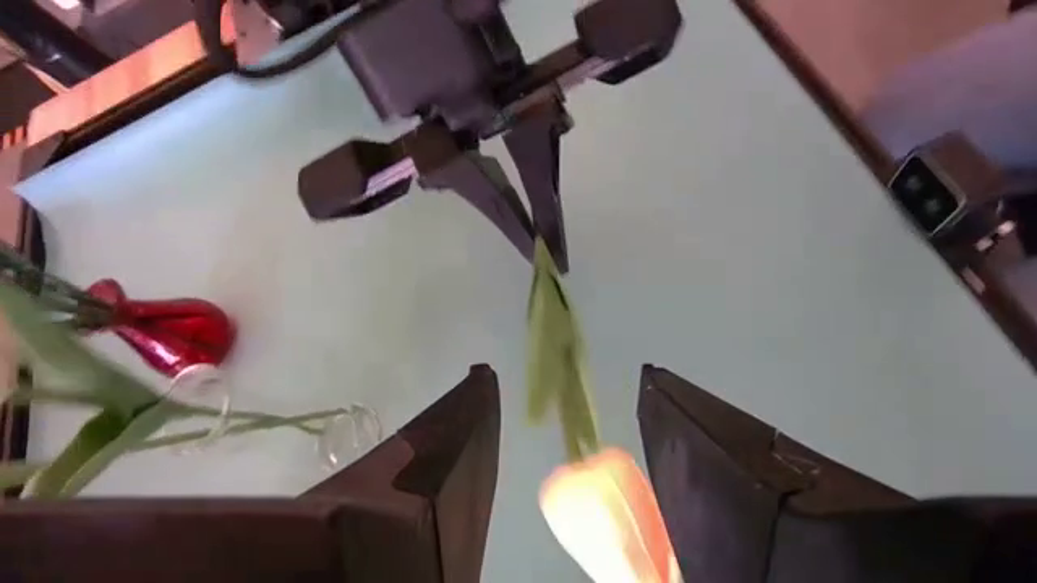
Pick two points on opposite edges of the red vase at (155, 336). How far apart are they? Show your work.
True span ≈ 5.2 cm
Opposite edges: (150, 363), (164, 300)
Span in pixels = sqrt((164 - 150)^2 + (363 - 300)^2) = 65 px
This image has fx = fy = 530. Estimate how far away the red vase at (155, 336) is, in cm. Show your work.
Depth = focal length * true span / span in pixels = 530 * 5.2 / 65 = 42.4 cm
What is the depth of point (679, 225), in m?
0.38
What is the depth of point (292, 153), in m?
0.51
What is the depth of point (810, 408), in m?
0.32
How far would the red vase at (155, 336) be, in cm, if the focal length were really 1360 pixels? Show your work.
Depth = focal length * true span / span in pixels = 1360 * 5.2 / 65 = 108.8 cm
